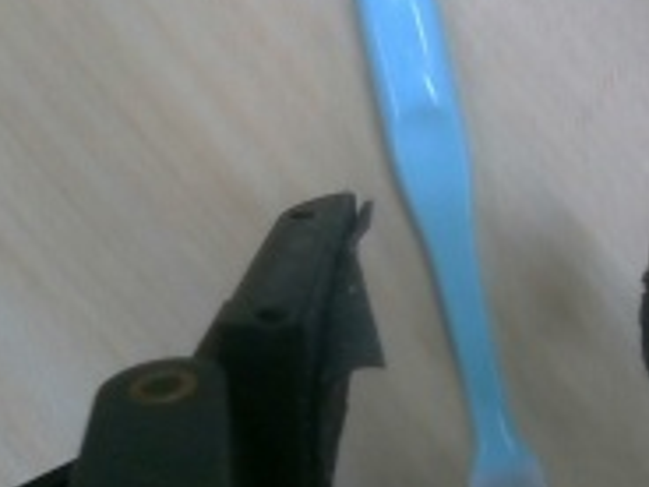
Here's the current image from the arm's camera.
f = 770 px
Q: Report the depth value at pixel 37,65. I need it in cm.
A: 13.5 cm
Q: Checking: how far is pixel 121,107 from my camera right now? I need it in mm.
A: 134 mm
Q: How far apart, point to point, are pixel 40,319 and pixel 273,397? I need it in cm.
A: 7.8 cm
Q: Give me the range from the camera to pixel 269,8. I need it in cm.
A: 13.0 cm
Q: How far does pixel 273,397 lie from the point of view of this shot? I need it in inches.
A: 2.8 in
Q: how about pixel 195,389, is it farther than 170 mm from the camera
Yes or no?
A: no
